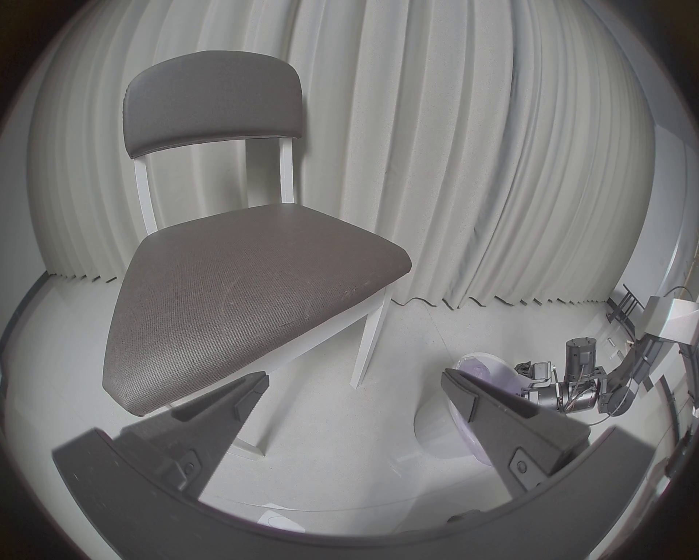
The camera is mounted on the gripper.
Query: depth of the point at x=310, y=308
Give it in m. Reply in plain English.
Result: The camera sees the point at x=310, y=308 at a depth of 0.164 meters.
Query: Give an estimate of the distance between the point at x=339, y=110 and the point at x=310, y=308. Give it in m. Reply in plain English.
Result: As the crow flies, the point at x=339, y=110 to the point at x=310, y=308 is 0.599 meters.
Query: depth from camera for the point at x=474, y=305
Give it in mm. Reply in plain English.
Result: The estimated depth of the point at x=474, y=305 from the camera is 913 millimeters.
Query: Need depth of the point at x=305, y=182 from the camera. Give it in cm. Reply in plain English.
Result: The point at x=305, y=182 sits 50.8 centimeters from the camera.
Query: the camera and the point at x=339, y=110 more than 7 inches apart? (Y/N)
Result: Y
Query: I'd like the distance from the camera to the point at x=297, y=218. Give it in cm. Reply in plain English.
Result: The point at x=297, y=218 is at a depth of 34.0 centimeters.
